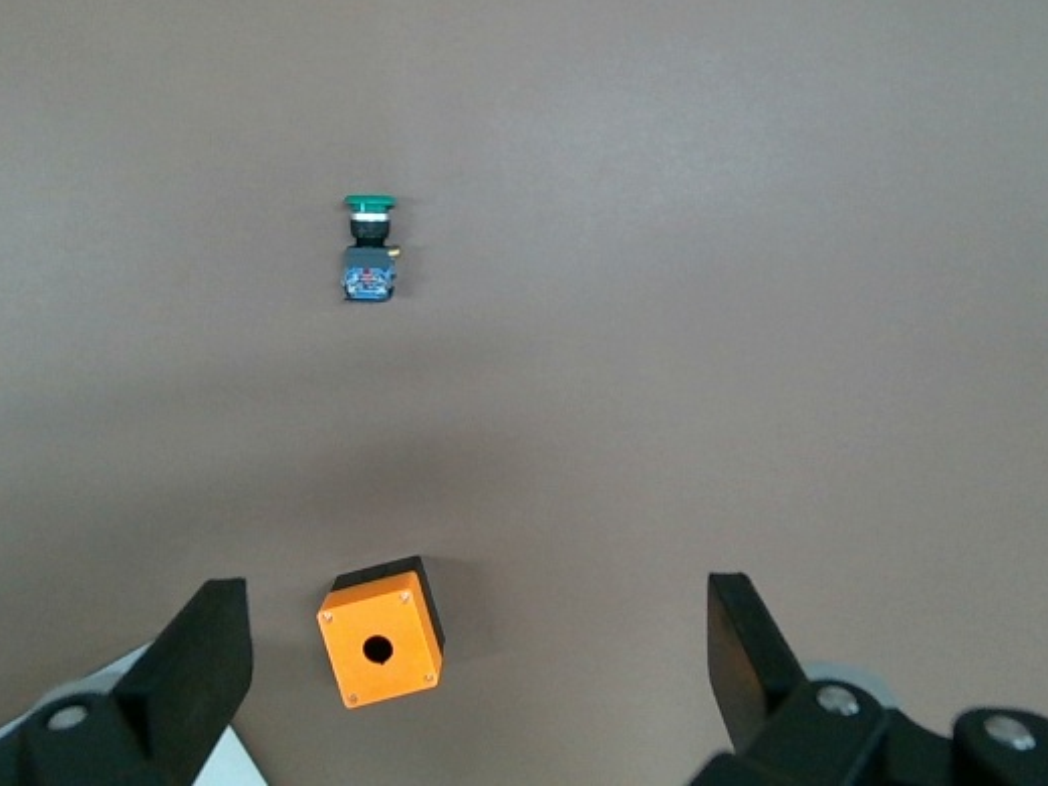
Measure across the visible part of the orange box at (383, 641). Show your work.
True size ≈ 9.7 cm
Endpoints: (364, 569), (398, 695)
Apparent size = √((398 − 364)² + (695 − 569)²) = 131 px
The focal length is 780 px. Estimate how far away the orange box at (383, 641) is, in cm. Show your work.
Distance = focal length × true size ÷ apparent size = 780 × 9.7 ÷ 131 = 57.8 cm
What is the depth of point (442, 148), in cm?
60.1
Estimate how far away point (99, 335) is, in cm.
61.2
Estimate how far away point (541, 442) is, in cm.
62.6
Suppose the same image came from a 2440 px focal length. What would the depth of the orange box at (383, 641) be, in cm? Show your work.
Distance = focal length × true size ÷ apparent size = 2440 × 9.7 ÷ 131 = 180.7 cm
